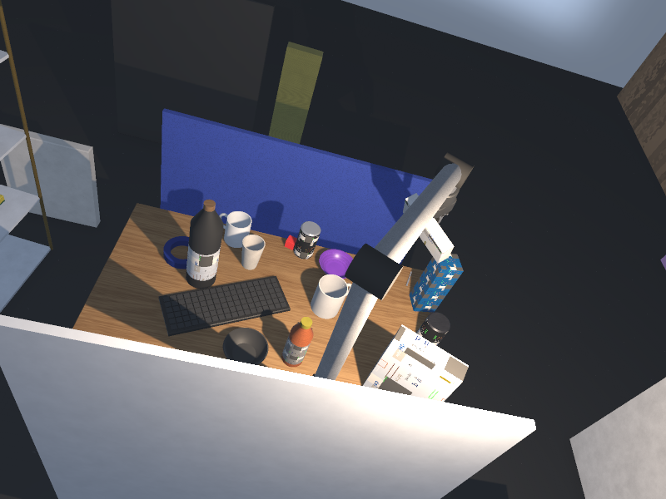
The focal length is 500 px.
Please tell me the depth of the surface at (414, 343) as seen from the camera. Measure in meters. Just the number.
1.23

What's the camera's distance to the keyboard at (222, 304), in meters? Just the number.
1.45

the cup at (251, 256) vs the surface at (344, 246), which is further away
surface at (344, 246)

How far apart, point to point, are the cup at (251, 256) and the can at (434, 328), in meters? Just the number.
0.59

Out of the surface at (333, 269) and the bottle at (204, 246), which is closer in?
bottle at (204, 246)

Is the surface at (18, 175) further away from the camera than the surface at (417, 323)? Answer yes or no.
yes

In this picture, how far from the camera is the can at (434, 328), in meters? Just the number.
1.48

